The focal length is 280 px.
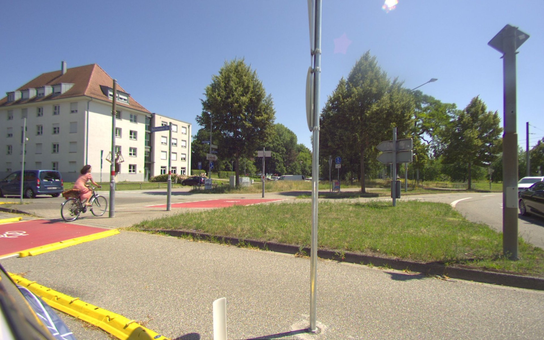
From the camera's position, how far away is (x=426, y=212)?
9.79 metres

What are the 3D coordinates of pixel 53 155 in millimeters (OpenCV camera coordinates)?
(-31098, -1825, 41026)

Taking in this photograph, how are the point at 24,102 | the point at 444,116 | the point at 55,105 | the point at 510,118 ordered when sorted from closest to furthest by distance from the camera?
the point at 510,118 < the point at 444,116 < the point at 55,105 < the point at 24,102

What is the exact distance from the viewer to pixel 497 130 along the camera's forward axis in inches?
1317

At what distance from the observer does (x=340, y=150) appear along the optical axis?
75.8 ft

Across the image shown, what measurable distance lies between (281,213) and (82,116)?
40.2m

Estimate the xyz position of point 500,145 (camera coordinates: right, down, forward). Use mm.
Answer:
(27013, -2671, 32843)

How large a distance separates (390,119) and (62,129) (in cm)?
4315

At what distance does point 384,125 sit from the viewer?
22881mm

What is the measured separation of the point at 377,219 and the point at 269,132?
63.2 feet

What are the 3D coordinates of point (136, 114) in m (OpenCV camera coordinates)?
(-21.78, -8.76, 46.99)

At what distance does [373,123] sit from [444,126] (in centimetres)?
2387

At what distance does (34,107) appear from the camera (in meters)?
42.9

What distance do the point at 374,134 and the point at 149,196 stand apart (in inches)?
698

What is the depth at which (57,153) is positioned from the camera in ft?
135

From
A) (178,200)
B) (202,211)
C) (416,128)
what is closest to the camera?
(202,211)

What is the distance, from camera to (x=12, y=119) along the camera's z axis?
45347mm

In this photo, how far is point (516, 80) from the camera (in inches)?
176

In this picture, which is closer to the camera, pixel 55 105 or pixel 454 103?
pixel 454 103

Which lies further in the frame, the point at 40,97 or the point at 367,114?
the point at 40,97

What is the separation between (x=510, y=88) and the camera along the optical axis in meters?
4.55

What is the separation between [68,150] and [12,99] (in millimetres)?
16214

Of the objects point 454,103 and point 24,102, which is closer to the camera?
point 454,103
